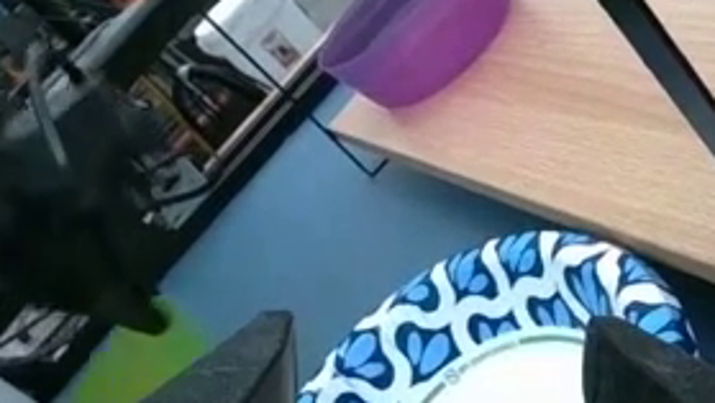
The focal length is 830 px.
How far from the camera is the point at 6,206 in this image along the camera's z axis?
413 mm

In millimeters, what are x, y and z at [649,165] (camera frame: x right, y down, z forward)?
(103, -13, 290)

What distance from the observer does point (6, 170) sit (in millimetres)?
410

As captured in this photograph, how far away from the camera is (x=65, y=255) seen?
432mm

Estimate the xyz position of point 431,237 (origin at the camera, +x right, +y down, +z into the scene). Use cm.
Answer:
(4.2, 2.0, 46.2)

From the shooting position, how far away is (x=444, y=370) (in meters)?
0.34

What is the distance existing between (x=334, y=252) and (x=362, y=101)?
0.10 m

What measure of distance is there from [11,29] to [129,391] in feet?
2.29

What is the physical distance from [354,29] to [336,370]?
0.820 feet

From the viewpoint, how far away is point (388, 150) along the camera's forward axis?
465 millimetres

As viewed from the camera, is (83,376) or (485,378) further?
(83,376)

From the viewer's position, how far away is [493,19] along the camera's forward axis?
0.46 m

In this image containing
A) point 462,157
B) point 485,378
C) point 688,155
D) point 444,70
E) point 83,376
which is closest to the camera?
point 688,155

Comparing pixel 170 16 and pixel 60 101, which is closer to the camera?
pixel 60 101

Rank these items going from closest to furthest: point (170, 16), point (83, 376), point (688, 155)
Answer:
point (688, 155) < point (83, 376) < point (170, 16)

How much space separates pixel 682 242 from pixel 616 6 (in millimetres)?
128

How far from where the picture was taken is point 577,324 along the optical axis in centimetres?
29.4

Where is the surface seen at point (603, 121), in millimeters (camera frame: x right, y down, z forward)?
(98, -32, 328)

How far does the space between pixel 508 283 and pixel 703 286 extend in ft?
0.23

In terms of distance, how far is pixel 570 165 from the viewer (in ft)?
1.07

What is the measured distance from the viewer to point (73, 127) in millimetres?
418

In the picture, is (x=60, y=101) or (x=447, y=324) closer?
(x=447, y=324)

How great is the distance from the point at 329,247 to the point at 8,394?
31.8 centimetres
